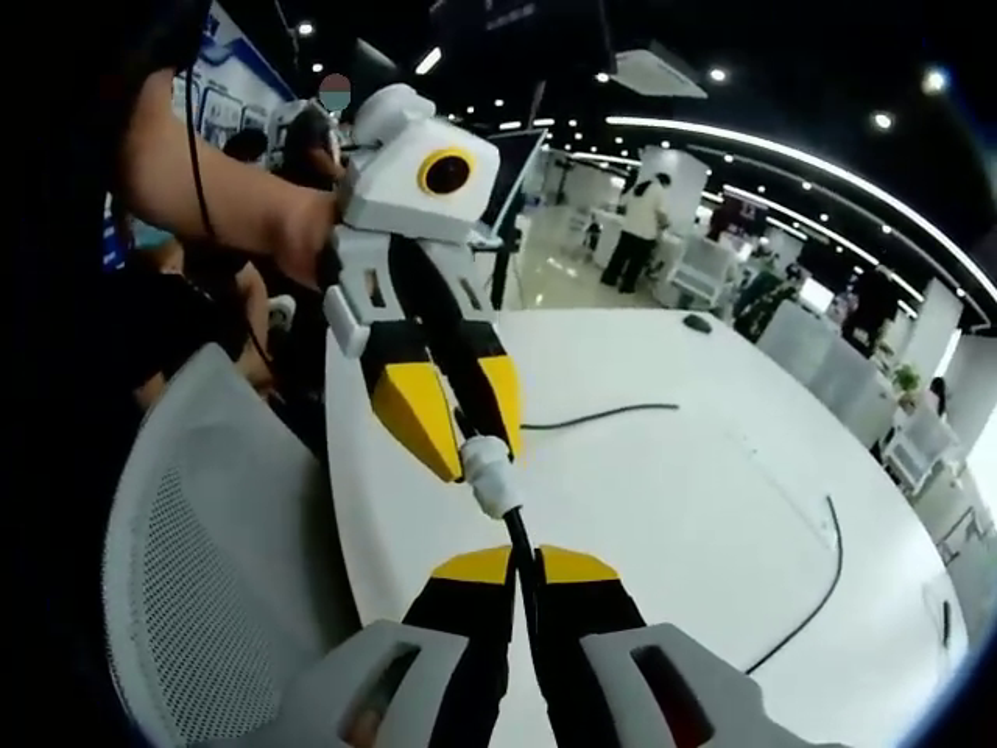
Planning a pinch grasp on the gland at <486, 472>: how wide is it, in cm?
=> 1.8 cm
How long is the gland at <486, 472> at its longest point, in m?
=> 0.032 m
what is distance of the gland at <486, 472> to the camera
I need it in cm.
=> 12.1 cm
